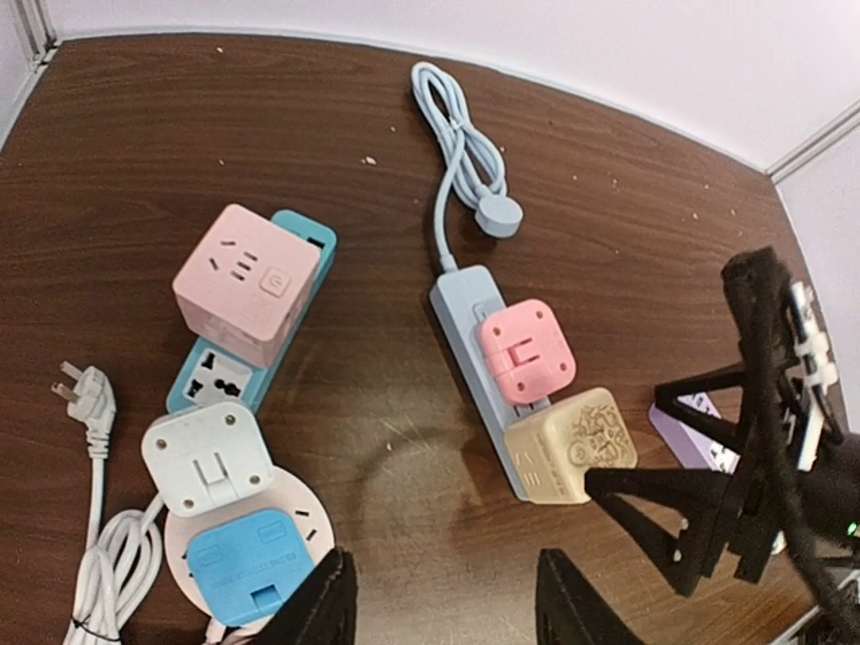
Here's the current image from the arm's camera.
Q1. If the gripper was sweeping leftward in the camera view to line up with the teal power strip and stopped now, which describes its error, stopped short or overshot? Format: JSON
A1. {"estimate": "stopped short"}

Q2. Applying a synthetic depth-of-field filter focused right near the lens, which would lose more detail, the teal power strip or the blue plug @ (249, 577)? Format: JSON
A2. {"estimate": "the teal power strip"}

Q3. Suppose a half-photo thumbnail must include the pink cube adapter. Which half, left or right, should it show? Format: JSON
A3. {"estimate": "left"}

